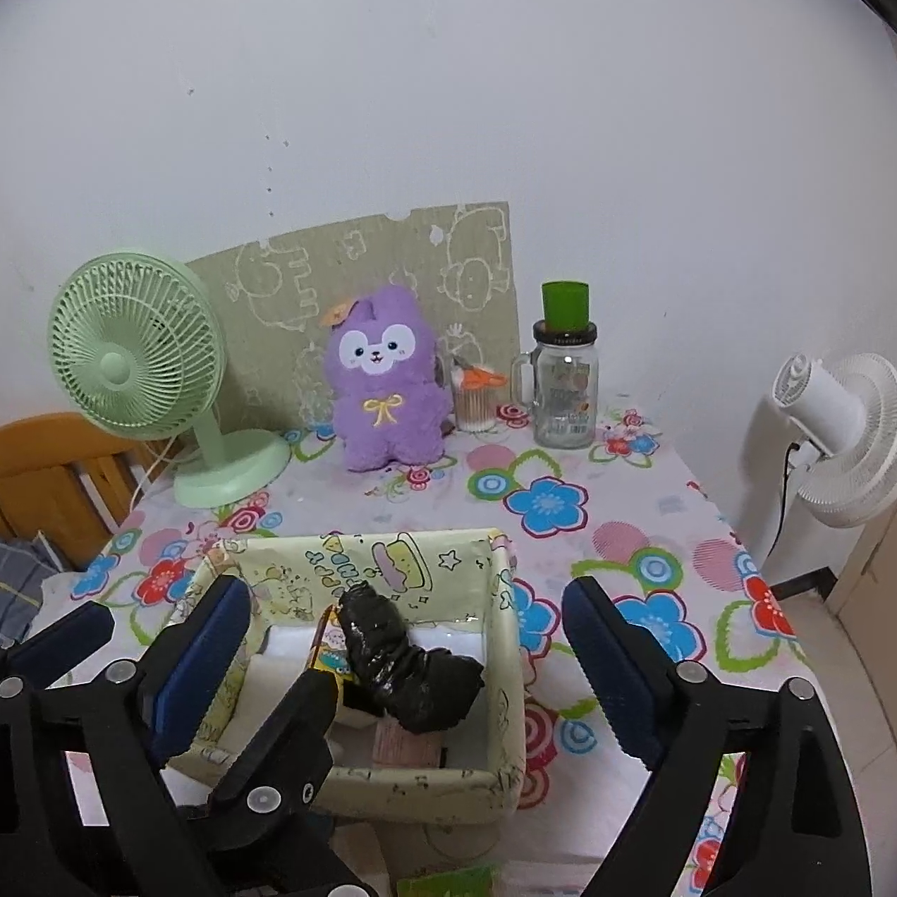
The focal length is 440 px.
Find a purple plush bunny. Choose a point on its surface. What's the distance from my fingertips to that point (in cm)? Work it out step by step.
Where the fingertips would meet: at (408, 583), depth ~ 12.9 cm
Purple plush bunny: at (388, 379), depth ~ 47.9 cm
Forward = object depth - fingertip depth = 47.9 - 12.9 = 35.0 cm
Right of the fingertips ~ -2.0 cm
Down from the fingertips ~ -13.0 cm
Total distance = sqrt(forward**2 + right**2 + down**2) = sqrt(35.0**2 + (-2.0)**2 + (-13.0)**2) = 37.4 cm
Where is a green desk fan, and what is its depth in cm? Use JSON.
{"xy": [141, 362], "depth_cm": 35.6}
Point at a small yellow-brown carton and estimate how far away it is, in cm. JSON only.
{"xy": [331, 647], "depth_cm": 24.6}
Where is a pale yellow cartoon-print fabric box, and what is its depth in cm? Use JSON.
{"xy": [504, 658], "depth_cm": 17.9}
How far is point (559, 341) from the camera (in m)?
0.42
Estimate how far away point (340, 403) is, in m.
0.50
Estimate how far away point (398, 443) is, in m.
0.49
